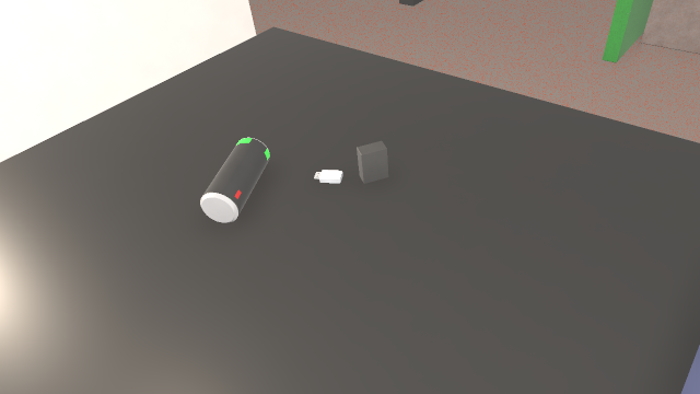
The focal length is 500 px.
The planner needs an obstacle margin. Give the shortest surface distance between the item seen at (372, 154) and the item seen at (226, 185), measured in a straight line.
about 137 mm

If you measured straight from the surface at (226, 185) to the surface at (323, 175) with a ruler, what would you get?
about 140 mm

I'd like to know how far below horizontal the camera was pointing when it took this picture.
about 41 degrees

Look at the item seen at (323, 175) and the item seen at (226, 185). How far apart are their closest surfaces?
about 75 mm

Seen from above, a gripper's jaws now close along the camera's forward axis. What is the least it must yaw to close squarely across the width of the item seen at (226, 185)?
about 78 degrees

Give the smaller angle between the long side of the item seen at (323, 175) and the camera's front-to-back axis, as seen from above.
about 74 degrees

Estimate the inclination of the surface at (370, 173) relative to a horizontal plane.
about 90 degrees

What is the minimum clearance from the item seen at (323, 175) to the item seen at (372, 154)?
about 25 mm

